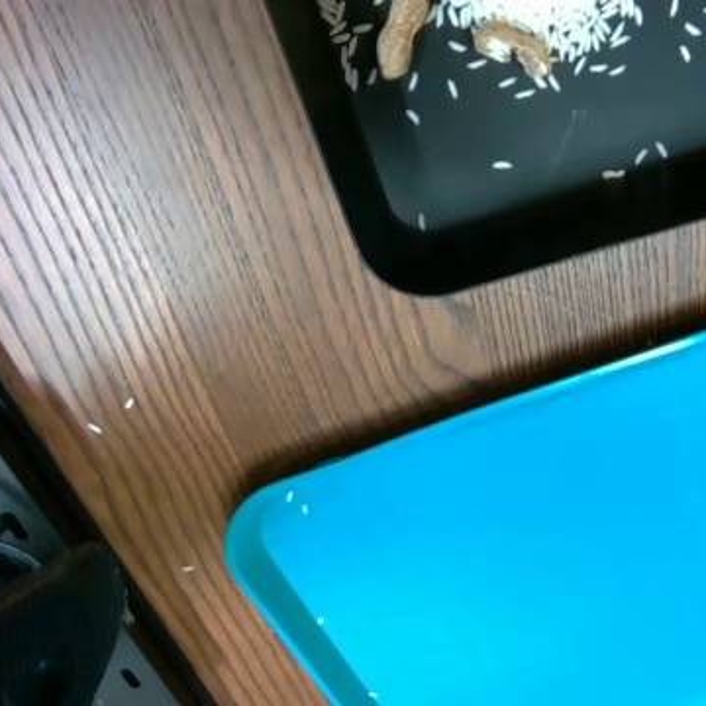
In the left-right direction, the teal tray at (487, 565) is displaced from the claw by 3.2 cm to the right.
In the pointing direction, the distance still to close between the jaws and the teal tray is 17.8 cm.
